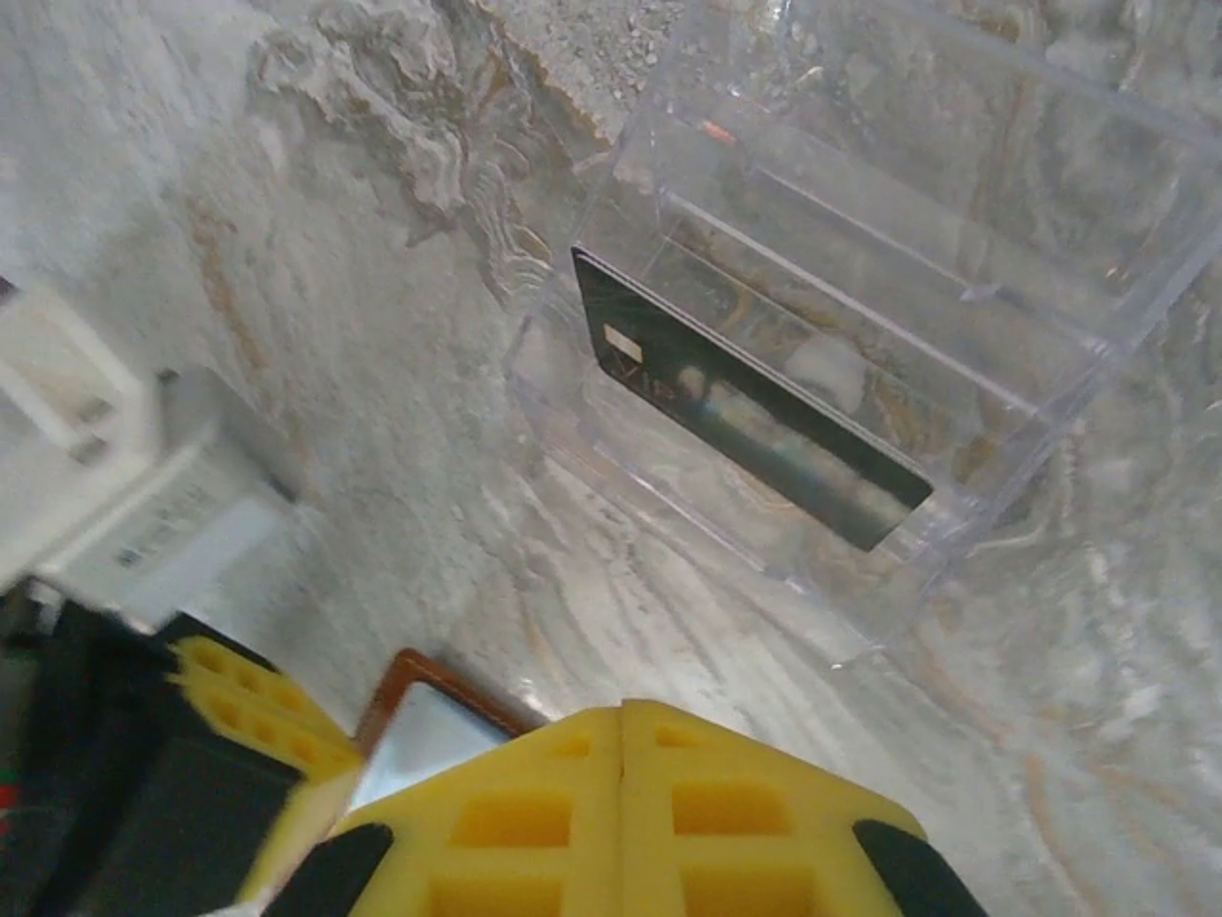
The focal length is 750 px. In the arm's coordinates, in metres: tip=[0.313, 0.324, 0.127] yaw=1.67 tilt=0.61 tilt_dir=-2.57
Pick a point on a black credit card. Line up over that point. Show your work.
Black credit card: at (625, 310)
Where the gripper would land: (744, 628)
Gap right in the image: about -0.017 m
Gap up in the image: about 0.074 m
Image right, in the arm's axes = (cos(yaw), sin(yaw)) = (cos(1.67), sin(1.67)) = (-0.099, 0.995)
Image up, in the arm's axes = (-sin(yaw), cos(yaw)) = (-0.995, -0.099)
Move = gap right * image right + gap up * image up = -0.017 * (-0.099, 0.995) + 0.074 * (-0.995, -0.099) = (-0.072, -0.024) m
Target = tip + move = (0.313, 0.324) + (-0.072, -0.024) = (0.241, 0.300) m
Length of the move = sqrt((-0.072)^2 + (-0.024)^2) = 0.076 m
Lined up to begin with (within 0.02 m)? 0.076 >= 0.02, so no
